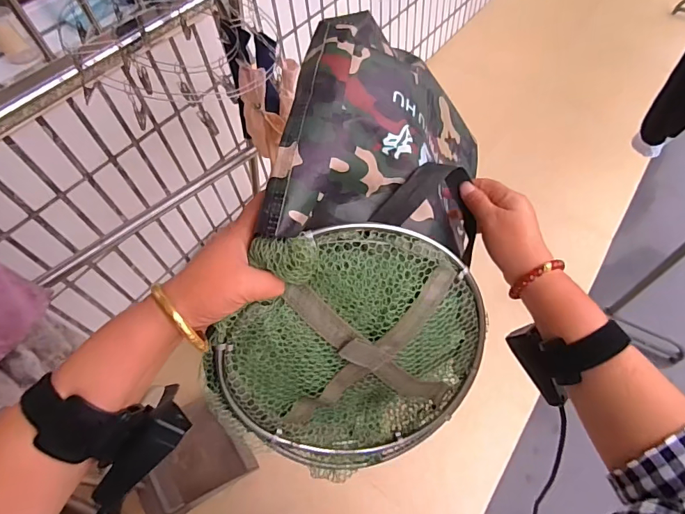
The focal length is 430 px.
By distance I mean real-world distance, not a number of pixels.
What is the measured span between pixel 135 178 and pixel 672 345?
1726mm

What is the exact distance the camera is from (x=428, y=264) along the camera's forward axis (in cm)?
36.2

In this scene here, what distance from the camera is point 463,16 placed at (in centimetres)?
238.4

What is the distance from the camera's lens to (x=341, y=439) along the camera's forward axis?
1.463 feet

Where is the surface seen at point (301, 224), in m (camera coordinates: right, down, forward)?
(-0.030, -0.026, 0.331)

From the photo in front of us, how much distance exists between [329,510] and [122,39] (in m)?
1.342

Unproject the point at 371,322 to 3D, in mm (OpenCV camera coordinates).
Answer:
(25, 54, 371)

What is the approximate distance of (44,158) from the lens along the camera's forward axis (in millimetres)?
959

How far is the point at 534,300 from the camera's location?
36.3 cm

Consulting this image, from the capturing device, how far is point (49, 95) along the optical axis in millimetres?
896

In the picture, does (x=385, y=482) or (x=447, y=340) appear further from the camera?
(x=385, y=482)

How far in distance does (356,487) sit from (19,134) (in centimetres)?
123.5

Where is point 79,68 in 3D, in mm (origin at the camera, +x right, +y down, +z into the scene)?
(-568, -411, 920)

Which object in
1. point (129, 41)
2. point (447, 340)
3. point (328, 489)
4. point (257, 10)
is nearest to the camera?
point (447, 340)

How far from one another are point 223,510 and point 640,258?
1.844 m

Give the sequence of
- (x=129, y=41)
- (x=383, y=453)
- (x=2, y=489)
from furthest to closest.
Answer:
(x=129, y=41) > (x=383, y=453) > (x=2, y=489)

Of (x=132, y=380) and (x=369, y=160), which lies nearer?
(x=132, y=380)

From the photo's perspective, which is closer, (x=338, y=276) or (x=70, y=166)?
(x=338, y=276)

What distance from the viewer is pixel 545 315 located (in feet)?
1.176

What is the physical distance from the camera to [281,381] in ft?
1.271

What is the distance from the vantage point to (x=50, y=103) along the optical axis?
0.904 metres

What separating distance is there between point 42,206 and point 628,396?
1.151 meters

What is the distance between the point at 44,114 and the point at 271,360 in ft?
2.861
